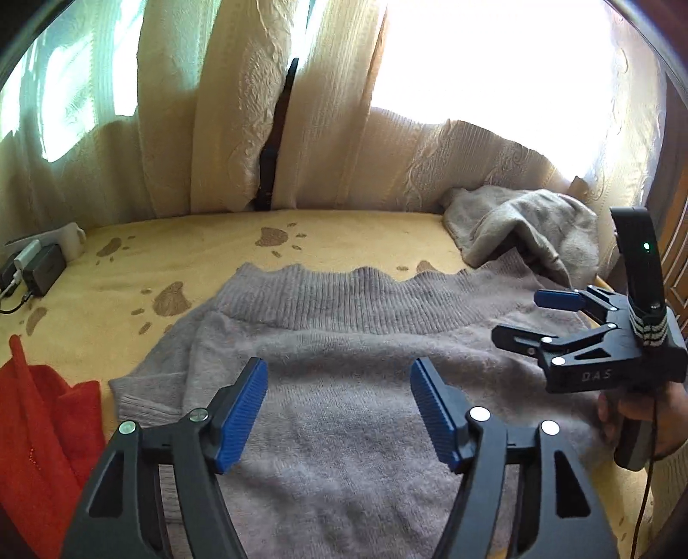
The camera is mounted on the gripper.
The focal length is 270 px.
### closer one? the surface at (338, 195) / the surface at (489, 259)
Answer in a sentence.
That would be the surface at (489, 259).

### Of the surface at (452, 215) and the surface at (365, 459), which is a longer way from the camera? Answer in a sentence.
The surface at (452, 215) is further.

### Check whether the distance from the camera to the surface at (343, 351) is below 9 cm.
No

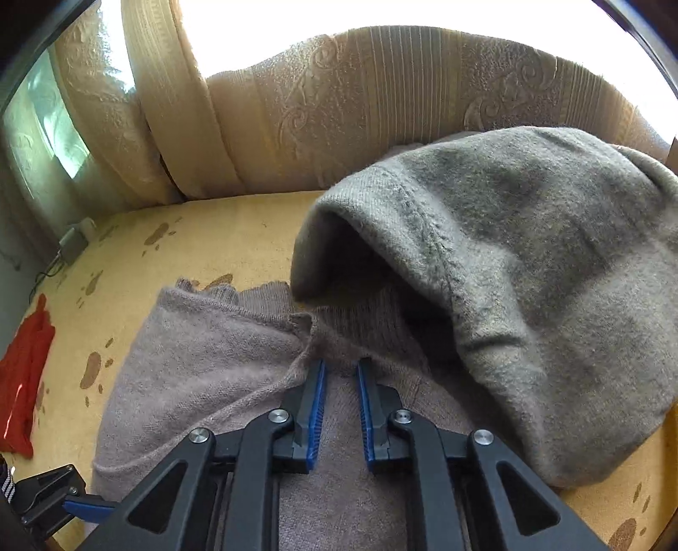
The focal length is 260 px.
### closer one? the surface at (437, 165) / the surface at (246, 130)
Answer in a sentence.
That would be the surface at (437, 165).

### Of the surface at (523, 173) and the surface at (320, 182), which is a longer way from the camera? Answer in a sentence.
The surface at (320, 182) is further.

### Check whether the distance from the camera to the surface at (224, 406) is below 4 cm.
No

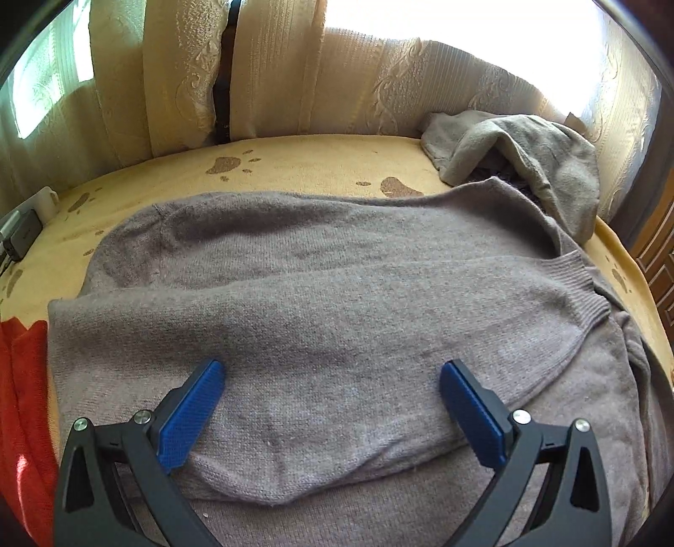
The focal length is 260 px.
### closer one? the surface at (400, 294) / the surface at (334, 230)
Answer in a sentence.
That would be the surface at (400, 294).

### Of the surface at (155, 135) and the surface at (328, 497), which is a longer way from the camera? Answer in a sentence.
The surface at (155, 135) is further.

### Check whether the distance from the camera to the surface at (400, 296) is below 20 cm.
Yes

